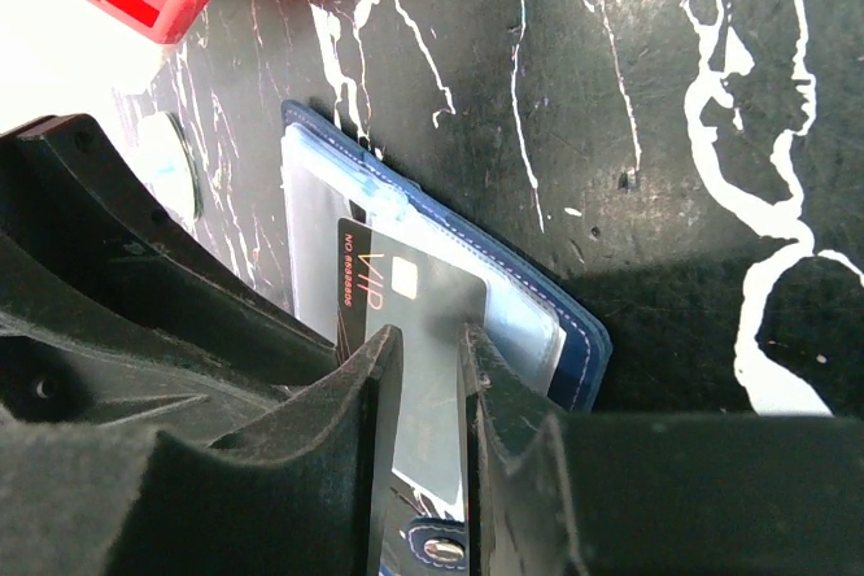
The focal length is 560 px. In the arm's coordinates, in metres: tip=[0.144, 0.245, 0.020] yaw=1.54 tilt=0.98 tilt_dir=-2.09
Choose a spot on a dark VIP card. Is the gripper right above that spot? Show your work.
Dark VIP card: pixel (404, 289)
Where the gripper would land: (454, 325)
Error right in the picture: about -0.021 m
Error up in the picture: about 0.003 m
Picture right, in the arm's axes = (cos(yaw), sin(yaw)) = (cos(1.54), sin(1.54)) = (0.031, 1.000)
Picture up, in the arm's axes = (-sin(yaw), cos(yaw)) = (-1.000, 0.031)
Move = error right * picture right + error up * picture up = -0.021 * (0.031, 1.000) + 0.003 * (-1.000, 0.031) = (-0.004, -0.021) m
Goal = tip + move = (0.144, 0.245) + (-0.004, -0.021) = (0.140, 0.224) m
Distance to move = sqrt((-0.004)^2 + (-0.021)^2) = 0.021 m
Lined up (within 0.02 m)? 0.021 >= 0.02, so no
